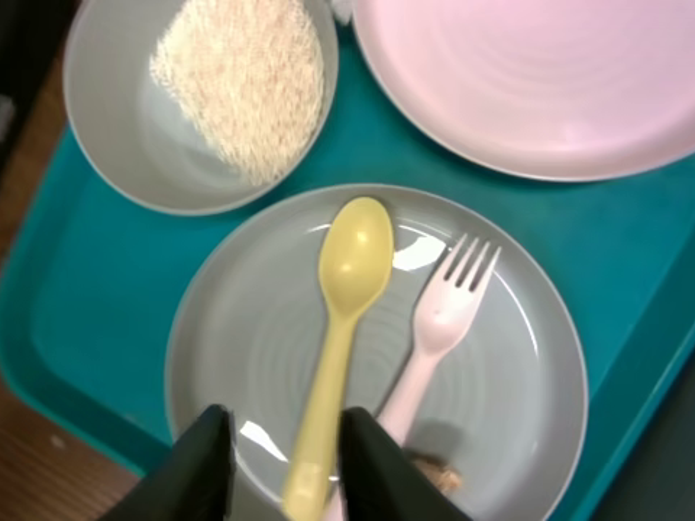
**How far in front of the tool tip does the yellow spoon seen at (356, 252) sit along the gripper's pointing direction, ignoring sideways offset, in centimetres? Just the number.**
12.8

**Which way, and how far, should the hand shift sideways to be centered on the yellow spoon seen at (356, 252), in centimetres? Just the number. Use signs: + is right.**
3.3

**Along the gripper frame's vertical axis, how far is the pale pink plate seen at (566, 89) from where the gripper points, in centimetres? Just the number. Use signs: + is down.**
-5.3

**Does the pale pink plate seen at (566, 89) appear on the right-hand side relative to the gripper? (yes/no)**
yes

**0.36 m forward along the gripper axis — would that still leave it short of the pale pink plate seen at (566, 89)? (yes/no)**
no

